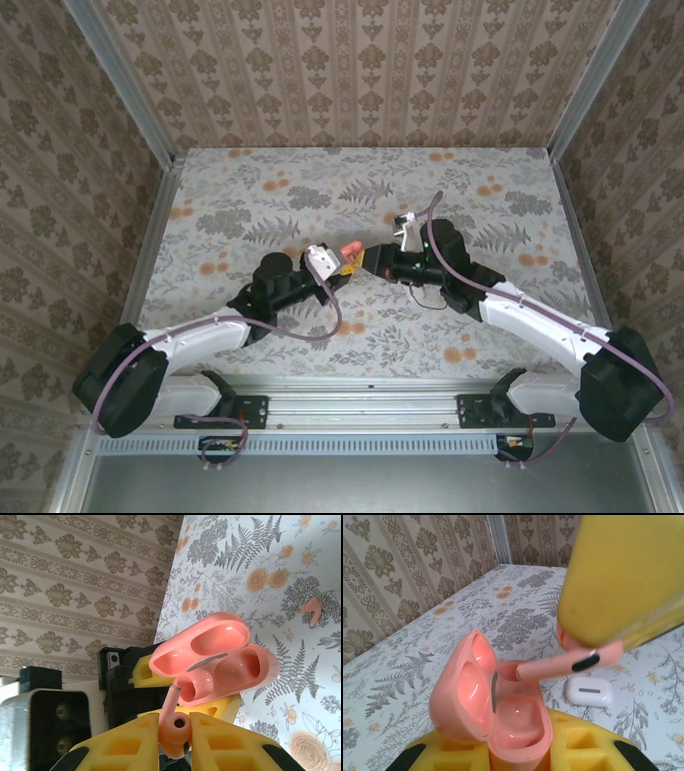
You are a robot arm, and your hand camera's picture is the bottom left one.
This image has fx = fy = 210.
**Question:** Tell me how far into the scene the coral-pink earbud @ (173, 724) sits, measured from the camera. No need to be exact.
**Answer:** That's 0.08 m.

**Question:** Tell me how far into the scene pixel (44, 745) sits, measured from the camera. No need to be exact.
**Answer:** That's 0.10 m.

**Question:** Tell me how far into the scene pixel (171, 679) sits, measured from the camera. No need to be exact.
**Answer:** That's 0.13 m.

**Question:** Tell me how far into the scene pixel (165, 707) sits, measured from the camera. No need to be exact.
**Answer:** That's 0.09 m.

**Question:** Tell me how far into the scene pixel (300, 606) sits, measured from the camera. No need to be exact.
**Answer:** That's 0.27 m.

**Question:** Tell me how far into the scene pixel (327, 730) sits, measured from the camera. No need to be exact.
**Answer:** That's 0.22 m.

